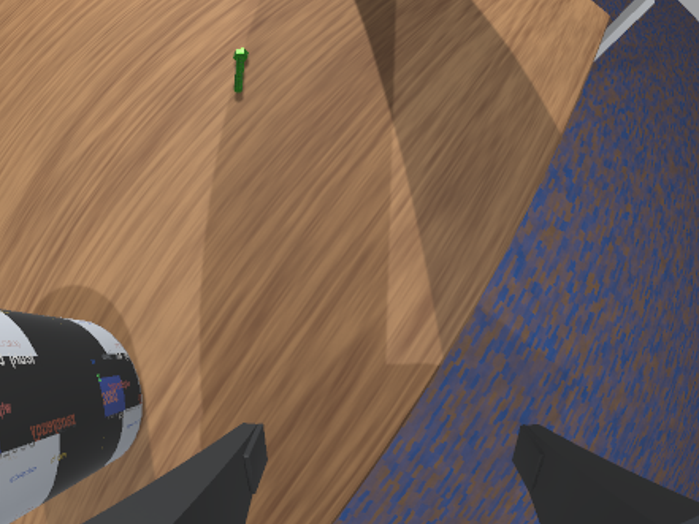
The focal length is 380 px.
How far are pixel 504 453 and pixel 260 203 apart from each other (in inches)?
49.11

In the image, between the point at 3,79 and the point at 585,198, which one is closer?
the point at 3,79

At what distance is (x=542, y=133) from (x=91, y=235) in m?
0.274

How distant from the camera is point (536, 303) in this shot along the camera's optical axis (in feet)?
3.915

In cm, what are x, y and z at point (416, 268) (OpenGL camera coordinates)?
(3.3, -0.3, -18.4)

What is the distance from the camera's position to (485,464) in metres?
1.058

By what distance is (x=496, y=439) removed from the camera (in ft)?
3.542

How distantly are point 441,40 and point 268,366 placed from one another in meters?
0.228

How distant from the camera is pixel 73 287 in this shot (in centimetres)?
16.1

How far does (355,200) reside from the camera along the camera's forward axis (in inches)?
7.38

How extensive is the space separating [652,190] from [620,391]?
0.990m

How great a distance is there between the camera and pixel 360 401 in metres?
0.167

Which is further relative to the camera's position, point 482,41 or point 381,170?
point 482,41

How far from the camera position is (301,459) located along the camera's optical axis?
158 mm

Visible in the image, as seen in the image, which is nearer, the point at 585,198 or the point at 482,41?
the point at 482,41

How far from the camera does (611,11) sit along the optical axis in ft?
5.635

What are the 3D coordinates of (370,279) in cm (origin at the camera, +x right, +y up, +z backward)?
(1.0, -0.8, -18.0)
